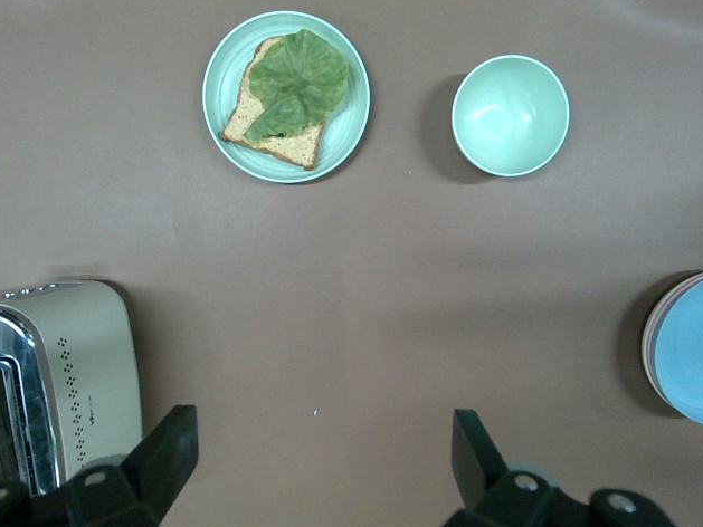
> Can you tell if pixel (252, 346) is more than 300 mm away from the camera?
Yes
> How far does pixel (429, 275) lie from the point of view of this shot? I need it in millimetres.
Estimated at 563 mm.
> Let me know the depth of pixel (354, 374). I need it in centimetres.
Its depth is about 57.3 cm.
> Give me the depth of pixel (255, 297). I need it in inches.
About 22.2 in from the camera.
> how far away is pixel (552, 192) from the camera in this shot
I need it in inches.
It's roughly 21.9 in from the lens.
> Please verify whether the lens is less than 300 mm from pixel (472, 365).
No
